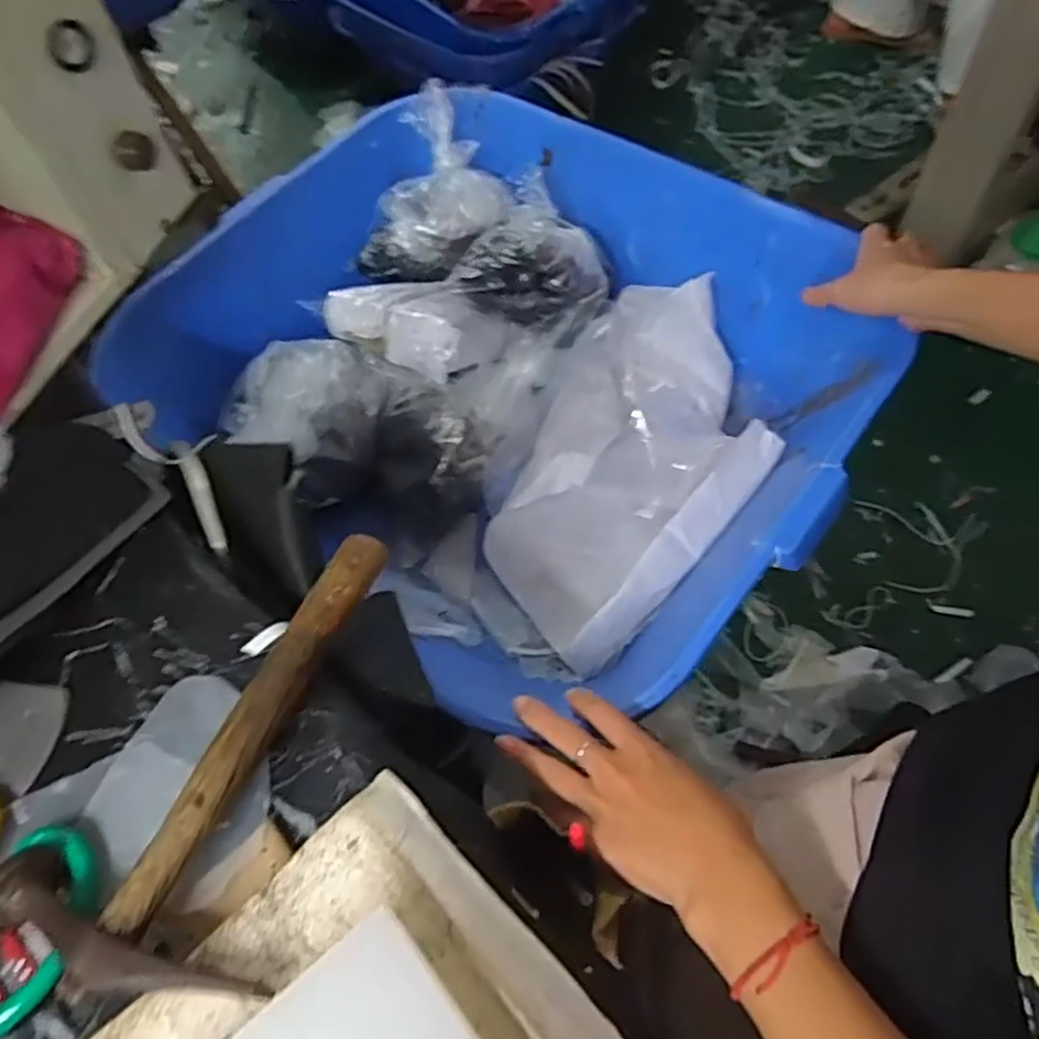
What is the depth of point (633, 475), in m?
0.646
